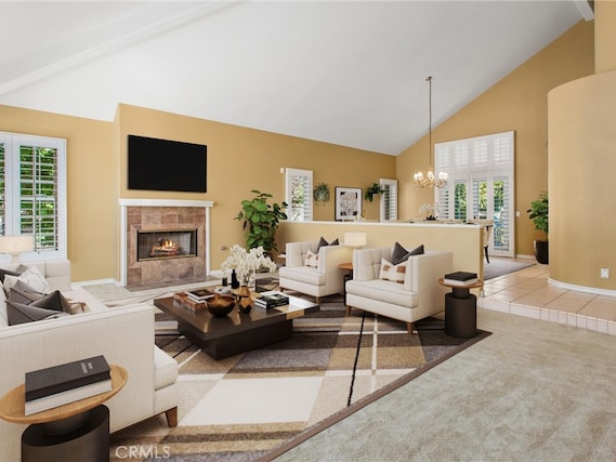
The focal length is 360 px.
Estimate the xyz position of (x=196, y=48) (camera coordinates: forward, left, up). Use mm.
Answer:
(5568, 1704, 2805)

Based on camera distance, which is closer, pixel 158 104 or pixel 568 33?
pixel 158 104

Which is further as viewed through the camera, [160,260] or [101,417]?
[160,260]

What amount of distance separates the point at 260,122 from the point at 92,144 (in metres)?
3.22

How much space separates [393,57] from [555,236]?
4.42m

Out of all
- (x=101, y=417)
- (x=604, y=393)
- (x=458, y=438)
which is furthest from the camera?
(x=604, y=393)

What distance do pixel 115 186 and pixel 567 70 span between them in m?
9.85

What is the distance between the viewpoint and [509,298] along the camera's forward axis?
470cm

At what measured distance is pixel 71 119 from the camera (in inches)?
247

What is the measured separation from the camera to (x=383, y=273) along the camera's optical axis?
14.0 ft

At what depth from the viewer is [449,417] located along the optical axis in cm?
218

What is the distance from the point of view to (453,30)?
694cm

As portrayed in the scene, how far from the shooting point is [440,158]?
1016cm

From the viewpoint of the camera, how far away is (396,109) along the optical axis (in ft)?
29.4

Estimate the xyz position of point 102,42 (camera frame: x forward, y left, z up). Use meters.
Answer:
(4.39, 2.47, 2.27)

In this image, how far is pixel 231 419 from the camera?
7.30 ft

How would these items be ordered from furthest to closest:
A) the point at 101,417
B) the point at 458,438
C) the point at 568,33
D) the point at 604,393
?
the point at 568,33 > the point at 604,393 > the point at 458,438 > the point at 101,417

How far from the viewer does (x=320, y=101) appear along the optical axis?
7.75 m

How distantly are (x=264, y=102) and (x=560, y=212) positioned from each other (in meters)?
5.55

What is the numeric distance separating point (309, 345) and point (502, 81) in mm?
8806

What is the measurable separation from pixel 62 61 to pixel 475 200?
29.3 ft

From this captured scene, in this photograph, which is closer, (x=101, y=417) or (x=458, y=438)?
(x=101, y=417)

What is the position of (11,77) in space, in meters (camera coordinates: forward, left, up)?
(4.38, 3.53, 1.83)
